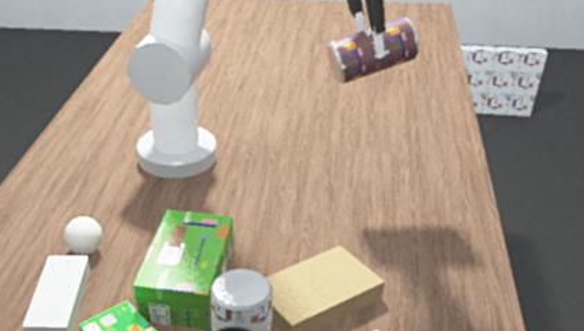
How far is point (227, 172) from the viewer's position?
1.222m

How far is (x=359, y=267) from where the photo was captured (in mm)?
964

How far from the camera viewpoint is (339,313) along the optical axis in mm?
913

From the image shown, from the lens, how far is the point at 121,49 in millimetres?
1691

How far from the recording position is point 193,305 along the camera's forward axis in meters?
0.865

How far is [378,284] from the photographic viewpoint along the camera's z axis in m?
0.937

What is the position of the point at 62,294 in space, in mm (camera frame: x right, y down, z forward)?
(-311, 174, 889)

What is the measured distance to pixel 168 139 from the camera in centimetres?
118.7

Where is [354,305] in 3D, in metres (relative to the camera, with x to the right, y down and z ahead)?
(0.085, 0.189, 0.926)

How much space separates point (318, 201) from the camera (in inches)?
45.46

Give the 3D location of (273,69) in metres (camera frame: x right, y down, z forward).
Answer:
(-0.045, -0.218, 1.601)

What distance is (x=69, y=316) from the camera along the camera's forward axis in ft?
2.807

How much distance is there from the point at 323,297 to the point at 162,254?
0.225m
